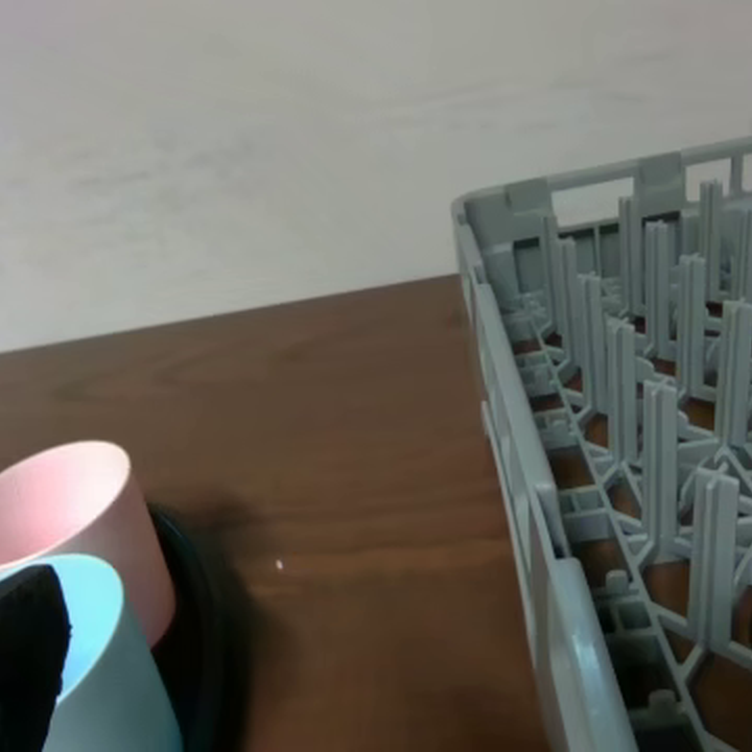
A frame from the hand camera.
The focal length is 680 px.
**Question:** Sliding the round black tray seen at <201, 656> straight sideways out of the frame, which way is the shorter trip, left or right?
**Answer:** Left

**Question:** Which thirds line would the round black tray seen at <201, 656> have to cross the centre of the frame to reach: right or left?
**Answer:** Right

